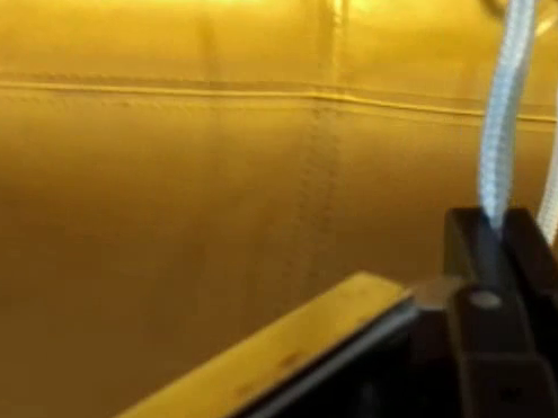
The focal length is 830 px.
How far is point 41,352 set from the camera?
0.341 m

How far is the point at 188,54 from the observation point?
411mm

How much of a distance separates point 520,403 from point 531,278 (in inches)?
1.76

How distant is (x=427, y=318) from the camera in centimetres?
12.5

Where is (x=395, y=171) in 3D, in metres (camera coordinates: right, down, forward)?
(0.055, -0.018, 0.389)

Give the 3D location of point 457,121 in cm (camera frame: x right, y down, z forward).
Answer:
(8.6, -4.2, 39.2)

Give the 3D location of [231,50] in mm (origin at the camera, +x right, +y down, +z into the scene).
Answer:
(-23, -78, 407)

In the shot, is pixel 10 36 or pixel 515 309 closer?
pixel 515 309

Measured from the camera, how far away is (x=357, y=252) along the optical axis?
1.208 ft

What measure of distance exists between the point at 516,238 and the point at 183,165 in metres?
0.268

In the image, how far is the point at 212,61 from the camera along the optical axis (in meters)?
0.411

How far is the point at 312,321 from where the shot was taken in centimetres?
11.8

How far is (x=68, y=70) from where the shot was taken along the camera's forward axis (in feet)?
1.349

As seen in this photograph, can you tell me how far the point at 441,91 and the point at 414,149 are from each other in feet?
0.101

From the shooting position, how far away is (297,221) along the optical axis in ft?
1.256

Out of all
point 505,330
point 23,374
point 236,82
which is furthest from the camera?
point 236,82

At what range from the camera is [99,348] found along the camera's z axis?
342 millimetres

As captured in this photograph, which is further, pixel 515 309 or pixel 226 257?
pixel 226 257

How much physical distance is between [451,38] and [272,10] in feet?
0.284

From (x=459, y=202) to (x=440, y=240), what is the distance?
2.3 centimetres

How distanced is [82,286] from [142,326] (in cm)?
3.2

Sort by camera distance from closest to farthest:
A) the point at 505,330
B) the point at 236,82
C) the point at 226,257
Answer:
the point at 505,330, the point at 226,257, the point at 236,82

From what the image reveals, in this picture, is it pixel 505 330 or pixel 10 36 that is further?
pixel 10 36
